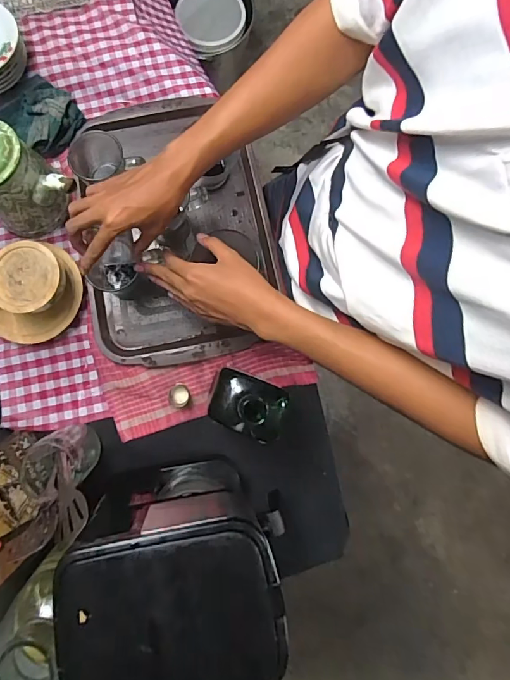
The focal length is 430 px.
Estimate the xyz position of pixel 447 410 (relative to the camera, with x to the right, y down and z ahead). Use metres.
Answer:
(0.148, 0.047, 0.394)

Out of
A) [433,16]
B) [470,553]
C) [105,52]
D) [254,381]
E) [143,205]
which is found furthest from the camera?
[470,553]

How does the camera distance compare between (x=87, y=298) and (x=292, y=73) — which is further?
(x=87, y=298)

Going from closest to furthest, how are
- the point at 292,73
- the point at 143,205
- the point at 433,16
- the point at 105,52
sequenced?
the point at 433,16 < the point at 292,73 < the point at 143,205 < the point at 105,52

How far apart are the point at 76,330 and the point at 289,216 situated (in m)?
0.382

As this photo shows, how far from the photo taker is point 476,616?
1508 millimetres

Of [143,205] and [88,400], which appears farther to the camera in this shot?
[88,400]

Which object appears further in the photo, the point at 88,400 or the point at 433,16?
the point at 88,400

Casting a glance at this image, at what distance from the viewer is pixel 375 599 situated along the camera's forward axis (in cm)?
144.8

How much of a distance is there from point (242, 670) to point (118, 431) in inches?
12.97

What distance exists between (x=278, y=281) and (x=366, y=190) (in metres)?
0.311

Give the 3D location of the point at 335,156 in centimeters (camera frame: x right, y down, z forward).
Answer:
(8.4, -20.3, 44.5)

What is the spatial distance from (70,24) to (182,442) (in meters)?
0.734

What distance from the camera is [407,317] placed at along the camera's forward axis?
1.123 feet

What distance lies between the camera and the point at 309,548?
0.699m

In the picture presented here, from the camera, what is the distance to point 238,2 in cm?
113.0

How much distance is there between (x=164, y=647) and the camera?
42.8 centimetres

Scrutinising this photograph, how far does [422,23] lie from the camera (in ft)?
0.815

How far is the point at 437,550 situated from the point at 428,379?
124.1cm

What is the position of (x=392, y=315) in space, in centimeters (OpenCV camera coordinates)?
(10.2, -2.6, 35.2)

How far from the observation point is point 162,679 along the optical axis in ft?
1.414

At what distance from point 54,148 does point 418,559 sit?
4.751ft

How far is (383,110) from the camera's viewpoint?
1.148 ft
